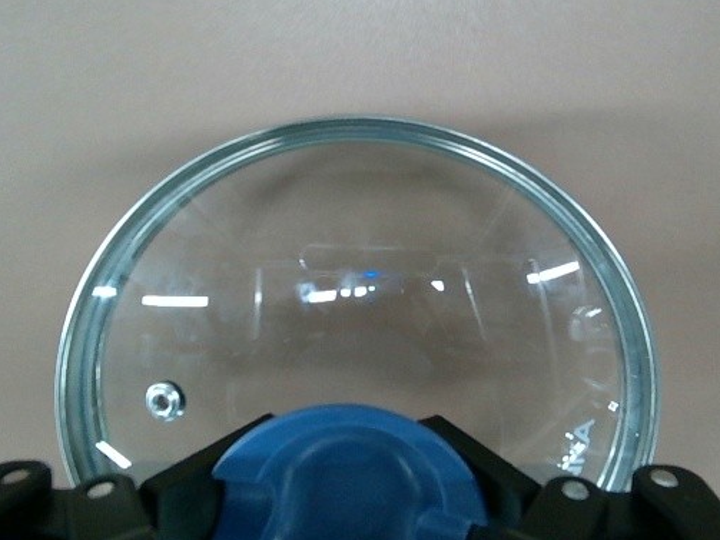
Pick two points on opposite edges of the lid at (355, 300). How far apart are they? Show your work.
Real span ≈ 16.7 cm
Edge pixels: (74, 297), (640, 304)
Span in pixels = √((640 − 74)² + (304 − 297)²) = 566 px
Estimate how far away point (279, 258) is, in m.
0.224
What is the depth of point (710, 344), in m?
0.247
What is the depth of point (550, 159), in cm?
22.4
